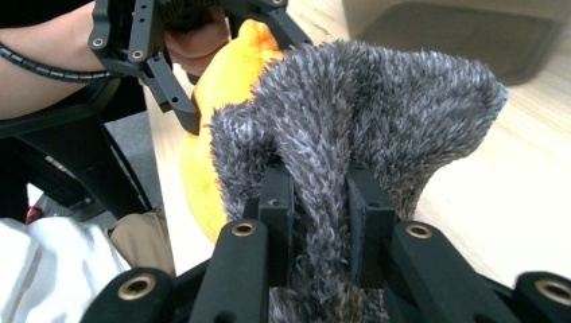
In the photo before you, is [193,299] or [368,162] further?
[368,162]

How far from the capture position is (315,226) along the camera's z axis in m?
0.08

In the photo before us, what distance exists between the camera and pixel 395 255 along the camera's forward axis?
65 mm

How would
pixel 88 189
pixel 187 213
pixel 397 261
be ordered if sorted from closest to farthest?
pixel 397 261, pixel 187 213, pixel 88 189

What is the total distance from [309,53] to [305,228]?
48mm

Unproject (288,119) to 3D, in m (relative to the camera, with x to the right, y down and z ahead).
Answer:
(0.001, -0.012, 0.081)

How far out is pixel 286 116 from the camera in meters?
0.08

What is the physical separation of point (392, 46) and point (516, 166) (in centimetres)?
19.1

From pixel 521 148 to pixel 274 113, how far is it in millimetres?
231

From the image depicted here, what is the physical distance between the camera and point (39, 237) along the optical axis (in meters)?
0.33

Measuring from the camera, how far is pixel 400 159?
0.09m

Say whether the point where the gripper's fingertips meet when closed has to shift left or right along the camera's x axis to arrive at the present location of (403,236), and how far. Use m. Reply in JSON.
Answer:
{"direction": "right", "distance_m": 0.018}

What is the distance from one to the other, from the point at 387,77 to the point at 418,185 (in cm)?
3.8

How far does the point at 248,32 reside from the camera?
0.518 feet

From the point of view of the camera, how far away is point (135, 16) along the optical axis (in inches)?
6.41

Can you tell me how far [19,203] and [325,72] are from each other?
1470mm

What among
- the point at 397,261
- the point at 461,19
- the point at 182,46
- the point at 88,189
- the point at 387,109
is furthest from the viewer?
the point at 88,189

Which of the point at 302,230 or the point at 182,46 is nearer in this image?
the point at 302,230

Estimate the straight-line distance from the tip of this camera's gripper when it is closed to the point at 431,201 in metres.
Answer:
0.14

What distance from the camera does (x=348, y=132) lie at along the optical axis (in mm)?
86

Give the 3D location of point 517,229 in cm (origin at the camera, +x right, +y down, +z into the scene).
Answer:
(15.0, 4.4, 18.7)

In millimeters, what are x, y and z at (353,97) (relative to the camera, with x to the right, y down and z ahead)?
(20, -19, 86)

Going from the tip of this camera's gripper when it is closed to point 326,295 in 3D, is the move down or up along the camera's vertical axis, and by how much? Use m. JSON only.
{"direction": "down", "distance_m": 0.030}

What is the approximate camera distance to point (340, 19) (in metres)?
0.41

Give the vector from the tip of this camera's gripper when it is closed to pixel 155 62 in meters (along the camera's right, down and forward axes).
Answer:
(-0.075, -0.057, 0.036)

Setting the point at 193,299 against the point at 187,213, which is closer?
the point at 193,299

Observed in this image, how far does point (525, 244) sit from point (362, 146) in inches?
6.46
